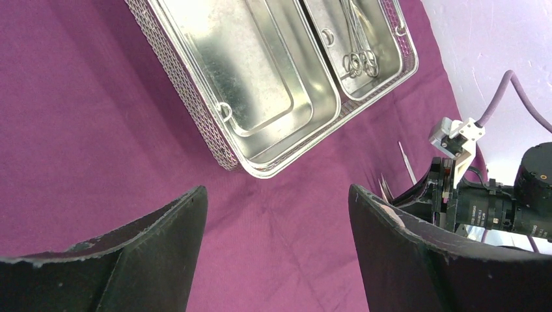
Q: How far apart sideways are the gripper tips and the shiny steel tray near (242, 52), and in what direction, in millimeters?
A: 41 millimeters left.
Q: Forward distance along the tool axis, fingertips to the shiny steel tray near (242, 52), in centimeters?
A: Approximately 21.9 centimeters.
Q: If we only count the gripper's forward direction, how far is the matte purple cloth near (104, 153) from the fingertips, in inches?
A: Approximately 3.1 inches.
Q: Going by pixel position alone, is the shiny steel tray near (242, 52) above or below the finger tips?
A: Above.
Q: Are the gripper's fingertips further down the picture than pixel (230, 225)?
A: No.
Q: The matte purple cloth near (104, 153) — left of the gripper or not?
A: Yes.
